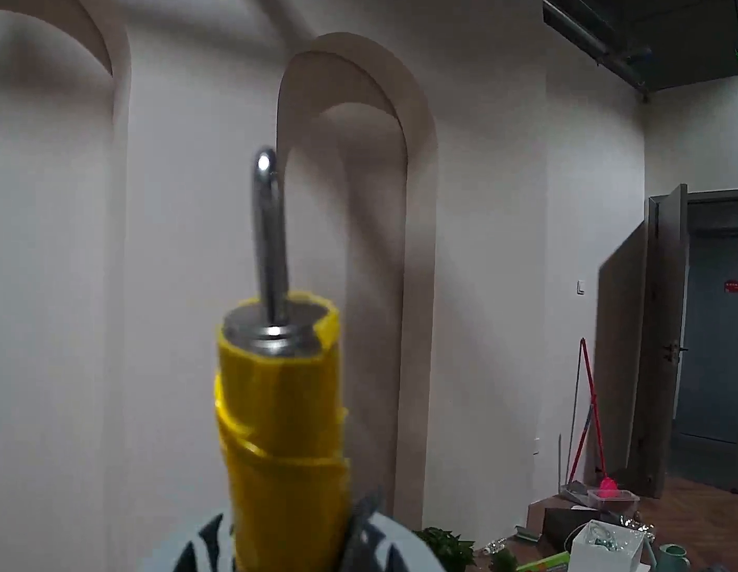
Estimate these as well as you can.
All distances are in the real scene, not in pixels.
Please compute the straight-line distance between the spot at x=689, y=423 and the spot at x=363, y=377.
479.8 cm
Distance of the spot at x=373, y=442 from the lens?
222.5 cm
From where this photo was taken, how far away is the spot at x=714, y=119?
382.5 cm
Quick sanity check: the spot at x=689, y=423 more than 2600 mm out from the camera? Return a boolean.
true
